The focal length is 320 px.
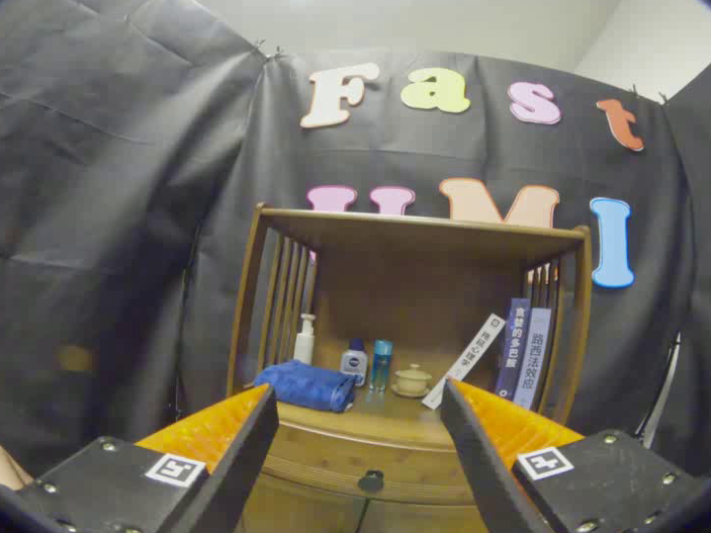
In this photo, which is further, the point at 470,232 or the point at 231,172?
the point at 231,172

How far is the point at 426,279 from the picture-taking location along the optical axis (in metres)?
0.783

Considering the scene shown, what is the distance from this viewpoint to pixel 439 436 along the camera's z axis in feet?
1.443

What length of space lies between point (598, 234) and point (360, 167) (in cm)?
75.0

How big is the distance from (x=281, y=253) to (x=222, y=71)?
2.929 ft

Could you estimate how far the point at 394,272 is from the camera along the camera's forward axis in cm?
80.4

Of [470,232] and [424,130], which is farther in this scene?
[424,130]

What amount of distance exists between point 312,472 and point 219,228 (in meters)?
0.756

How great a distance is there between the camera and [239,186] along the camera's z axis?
92.7 cm

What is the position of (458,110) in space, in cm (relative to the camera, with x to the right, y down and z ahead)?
(34.6, -60.7, 94.0)

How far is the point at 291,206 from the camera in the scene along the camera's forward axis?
93.1 centimetres

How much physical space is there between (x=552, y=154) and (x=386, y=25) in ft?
3.737

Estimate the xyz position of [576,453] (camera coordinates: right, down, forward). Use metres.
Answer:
(0.064, 0.064, 0.062)

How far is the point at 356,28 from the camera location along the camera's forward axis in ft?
3.913

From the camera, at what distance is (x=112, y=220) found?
1.895ft

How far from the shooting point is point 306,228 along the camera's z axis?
616mm

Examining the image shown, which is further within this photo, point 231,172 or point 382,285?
point 231,172
